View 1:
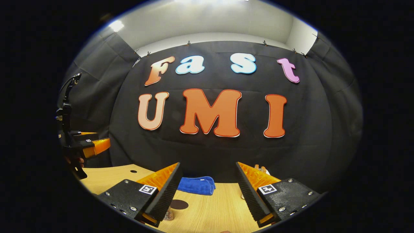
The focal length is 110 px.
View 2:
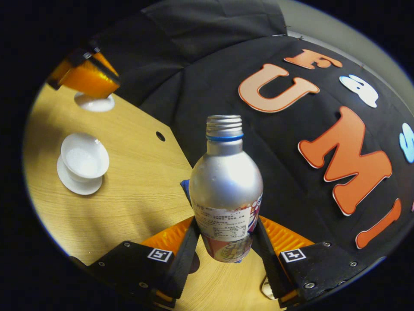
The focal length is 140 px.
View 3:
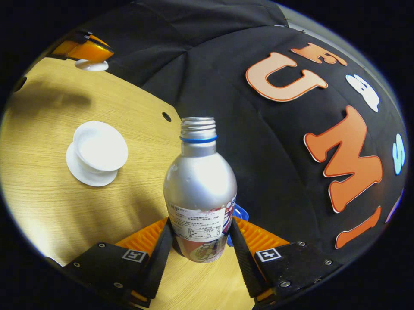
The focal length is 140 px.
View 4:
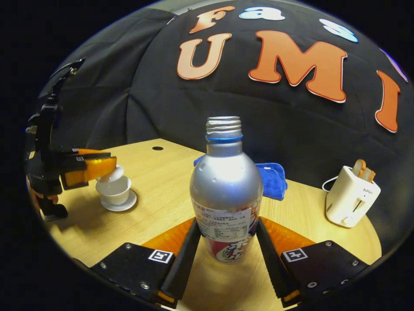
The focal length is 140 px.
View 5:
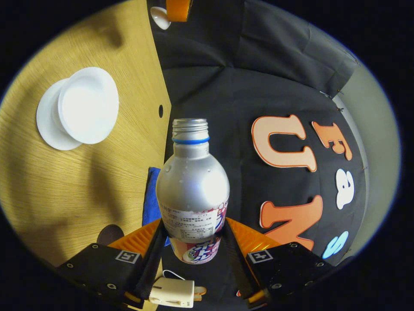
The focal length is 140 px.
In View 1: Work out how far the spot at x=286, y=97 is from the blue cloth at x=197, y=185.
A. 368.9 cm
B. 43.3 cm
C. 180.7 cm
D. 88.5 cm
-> D. 88.5 cm
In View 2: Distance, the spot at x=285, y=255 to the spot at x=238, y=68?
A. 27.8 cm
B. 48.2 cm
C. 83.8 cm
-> C. 83.8 cm
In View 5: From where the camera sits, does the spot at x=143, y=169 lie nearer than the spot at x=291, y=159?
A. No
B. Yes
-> B. Yes
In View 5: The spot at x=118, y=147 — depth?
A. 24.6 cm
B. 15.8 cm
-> A. 24.6 cm
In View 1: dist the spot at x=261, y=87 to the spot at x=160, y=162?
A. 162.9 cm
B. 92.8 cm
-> B. 92.8 cm
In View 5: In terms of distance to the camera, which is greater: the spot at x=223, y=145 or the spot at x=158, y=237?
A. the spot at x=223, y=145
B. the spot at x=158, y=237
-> A. the spot at x=223, y=145
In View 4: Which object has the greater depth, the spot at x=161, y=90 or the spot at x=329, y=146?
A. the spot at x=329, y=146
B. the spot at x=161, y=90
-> B. the spot at x=161, y=90
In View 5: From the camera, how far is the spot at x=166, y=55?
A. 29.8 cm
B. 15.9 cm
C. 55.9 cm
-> C. 55.9 cm
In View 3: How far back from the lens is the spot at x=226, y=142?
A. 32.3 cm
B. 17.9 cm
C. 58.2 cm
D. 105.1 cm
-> C. 58.2 cm
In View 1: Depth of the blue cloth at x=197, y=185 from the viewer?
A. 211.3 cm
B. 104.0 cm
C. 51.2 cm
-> C. 51.2 cm
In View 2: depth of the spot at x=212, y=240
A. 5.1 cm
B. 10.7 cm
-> B. 10.7 cm
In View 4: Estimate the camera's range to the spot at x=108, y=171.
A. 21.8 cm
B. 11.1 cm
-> A. 21.8 cm
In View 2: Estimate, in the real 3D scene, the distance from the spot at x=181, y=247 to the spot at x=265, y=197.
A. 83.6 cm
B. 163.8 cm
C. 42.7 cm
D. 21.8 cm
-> C. 42.7 cm
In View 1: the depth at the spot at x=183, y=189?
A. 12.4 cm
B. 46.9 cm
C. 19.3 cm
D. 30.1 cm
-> B. 46.9 cm
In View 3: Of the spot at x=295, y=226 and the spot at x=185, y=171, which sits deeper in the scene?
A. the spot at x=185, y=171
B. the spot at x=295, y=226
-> B. the spot at x=295, y=226
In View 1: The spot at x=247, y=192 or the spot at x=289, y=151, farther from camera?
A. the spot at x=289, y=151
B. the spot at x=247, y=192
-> A. the spot at x=289, y=151
